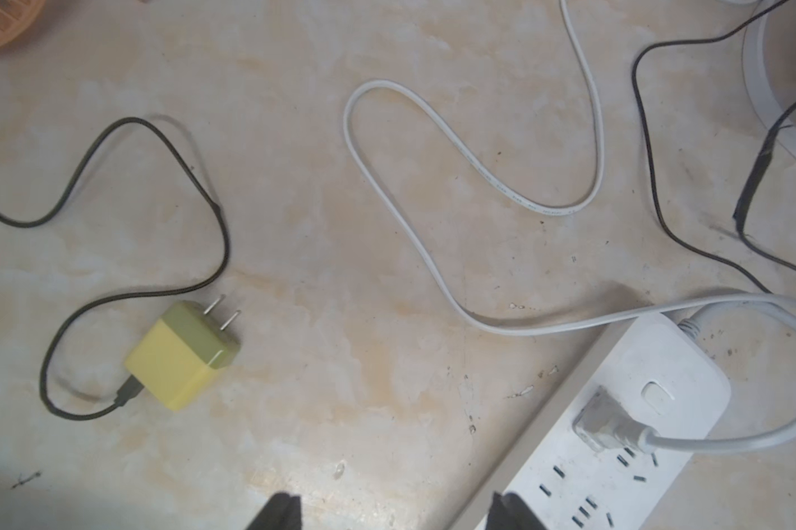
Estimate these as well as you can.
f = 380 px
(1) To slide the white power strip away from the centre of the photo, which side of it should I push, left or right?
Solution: left
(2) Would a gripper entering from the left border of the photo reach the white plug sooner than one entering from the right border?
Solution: no
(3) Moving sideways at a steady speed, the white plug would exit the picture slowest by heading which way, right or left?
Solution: left
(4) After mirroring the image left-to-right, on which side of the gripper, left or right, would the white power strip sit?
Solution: left
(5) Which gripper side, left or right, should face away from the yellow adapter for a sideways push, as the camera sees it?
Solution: right
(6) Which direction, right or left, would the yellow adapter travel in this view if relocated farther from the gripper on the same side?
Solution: left
